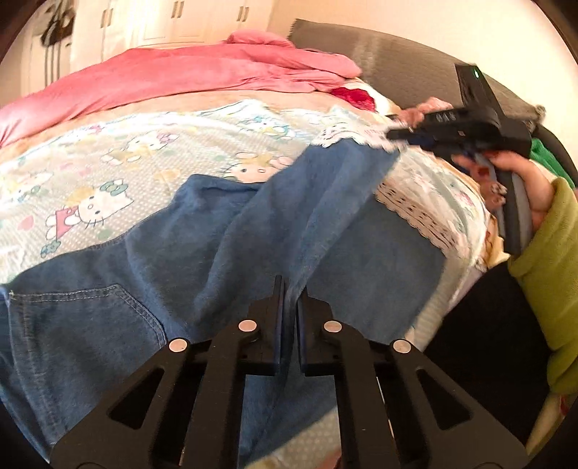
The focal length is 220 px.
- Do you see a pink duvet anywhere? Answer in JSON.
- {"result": true}
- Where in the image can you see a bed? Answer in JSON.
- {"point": [108, 173]}
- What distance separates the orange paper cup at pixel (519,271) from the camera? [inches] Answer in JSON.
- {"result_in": null}
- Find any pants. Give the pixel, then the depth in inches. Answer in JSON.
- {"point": [180, 252], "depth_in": 6.2}
